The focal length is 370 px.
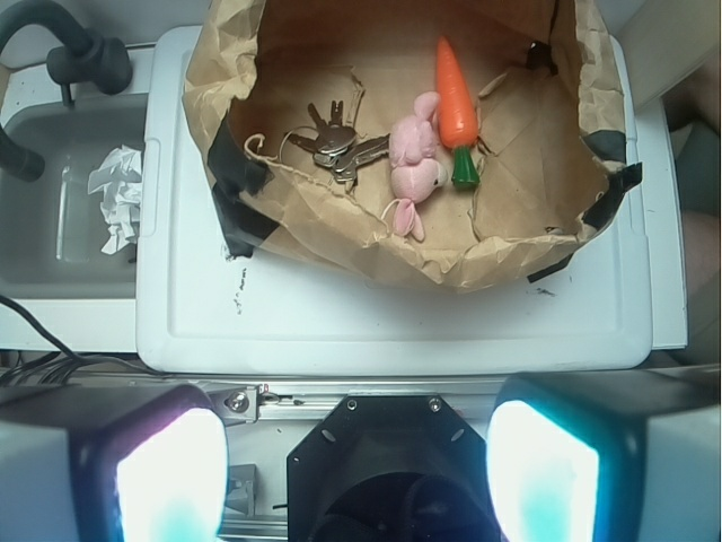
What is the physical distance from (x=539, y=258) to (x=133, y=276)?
1.029 feet

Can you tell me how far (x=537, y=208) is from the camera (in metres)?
0.295

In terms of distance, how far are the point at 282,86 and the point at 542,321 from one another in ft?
0.925

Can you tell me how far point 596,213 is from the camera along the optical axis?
173 mm

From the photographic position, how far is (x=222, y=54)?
0.194 m

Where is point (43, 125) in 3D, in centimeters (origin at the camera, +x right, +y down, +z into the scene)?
(-28.2, -14.2, 32.4)

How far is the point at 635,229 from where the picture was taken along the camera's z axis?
291mm

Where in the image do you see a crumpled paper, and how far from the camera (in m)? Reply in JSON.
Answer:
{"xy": [119, 198], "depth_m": 0.324}

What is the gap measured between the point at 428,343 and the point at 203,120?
214 mm

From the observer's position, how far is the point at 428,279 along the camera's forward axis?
17.7 cm

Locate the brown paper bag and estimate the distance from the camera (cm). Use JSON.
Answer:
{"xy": [451, 265], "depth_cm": 17.5}

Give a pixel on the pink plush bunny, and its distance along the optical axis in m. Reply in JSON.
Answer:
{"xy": [414, 158], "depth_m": 0.263}

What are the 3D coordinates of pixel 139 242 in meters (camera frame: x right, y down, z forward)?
(-0.166, -0.028, 0.298)

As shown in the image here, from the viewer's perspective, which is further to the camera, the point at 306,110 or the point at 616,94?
the point at 306,110

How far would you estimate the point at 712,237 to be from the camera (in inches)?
11.47

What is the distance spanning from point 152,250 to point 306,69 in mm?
195

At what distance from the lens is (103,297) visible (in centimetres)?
31.2

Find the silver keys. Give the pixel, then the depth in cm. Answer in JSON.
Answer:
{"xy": [333, 140], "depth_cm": 29.4}

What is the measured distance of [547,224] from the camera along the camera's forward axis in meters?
0.291

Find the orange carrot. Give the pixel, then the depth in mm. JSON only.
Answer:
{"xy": [454, 95], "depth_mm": 283}

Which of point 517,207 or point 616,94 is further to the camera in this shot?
point 517,207
